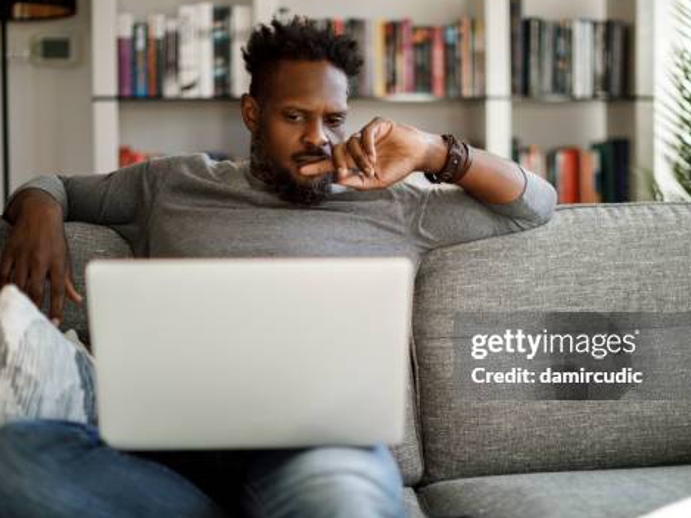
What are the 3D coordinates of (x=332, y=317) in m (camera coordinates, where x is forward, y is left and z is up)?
(1.15, 0.01, -0.06)

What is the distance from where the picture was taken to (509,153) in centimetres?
386

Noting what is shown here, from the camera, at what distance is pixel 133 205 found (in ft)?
6.57

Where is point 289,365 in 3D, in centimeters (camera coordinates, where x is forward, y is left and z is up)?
(115, 6, -11)

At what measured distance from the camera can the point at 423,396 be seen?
1.82m

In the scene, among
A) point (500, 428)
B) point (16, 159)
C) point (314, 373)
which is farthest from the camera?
point (16, 159)

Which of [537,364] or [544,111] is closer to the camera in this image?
[537,364]

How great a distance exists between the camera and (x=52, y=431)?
4.44 ft

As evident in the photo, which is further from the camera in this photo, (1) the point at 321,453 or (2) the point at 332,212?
(2) the point at 332,212

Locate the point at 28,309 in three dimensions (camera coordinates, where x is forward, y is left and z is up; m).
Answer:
(1.48, 0.43, -0.07)

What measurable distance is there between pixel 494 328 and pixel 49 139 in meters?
2.61

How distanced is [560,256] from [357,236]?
36 centimetres

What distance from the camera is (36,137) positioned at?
3.97 m

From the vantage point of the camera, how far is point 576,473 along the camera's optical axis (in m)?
1.72

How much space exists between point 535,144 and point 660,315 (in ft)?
7.80

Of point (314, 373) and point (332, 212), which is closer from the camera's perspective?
point (314, 373)

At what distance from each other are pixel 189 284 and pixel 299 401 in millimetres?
176

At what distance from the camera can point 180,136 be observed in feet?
13.1

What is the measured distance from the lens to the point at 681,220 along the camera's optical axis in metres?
1.91

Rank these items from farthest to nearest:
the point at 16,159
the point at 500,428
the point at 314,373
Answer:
1. the point at 16,159
2. the point at 500,428
3. the point at 314,373

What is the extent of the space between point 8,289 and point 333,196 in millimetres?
638

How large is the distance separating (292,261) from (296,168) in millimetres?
805

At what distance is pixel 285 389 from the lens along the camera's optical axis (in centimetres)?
116
